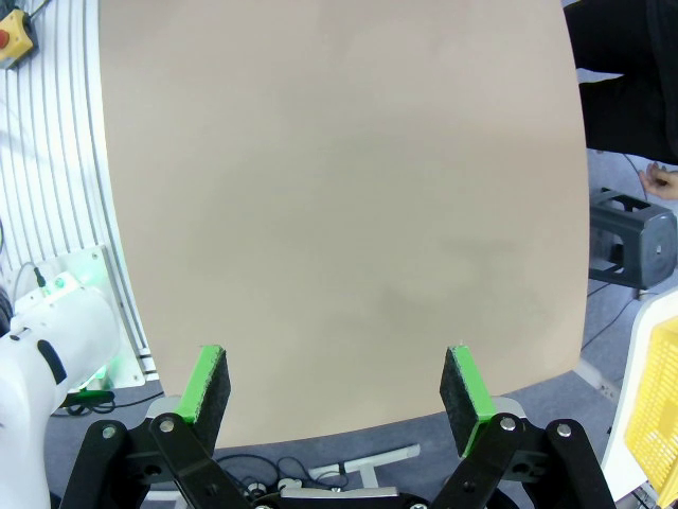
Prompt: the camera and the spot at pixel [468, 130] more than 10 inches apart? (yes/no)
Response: yes

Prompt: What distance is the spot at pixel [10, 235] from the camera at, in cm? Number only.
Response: 48.8

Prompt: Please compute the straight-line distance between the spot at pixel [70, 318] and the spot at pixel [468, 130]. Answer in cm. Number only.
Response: 57.3

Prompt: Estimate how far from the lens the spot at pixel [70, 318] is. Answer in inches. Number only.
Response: 17.1

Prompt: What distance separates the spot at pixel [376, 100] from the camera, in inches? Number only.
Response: 15.4

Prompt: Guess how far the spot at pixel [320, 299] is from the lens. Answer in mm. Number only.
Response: 435

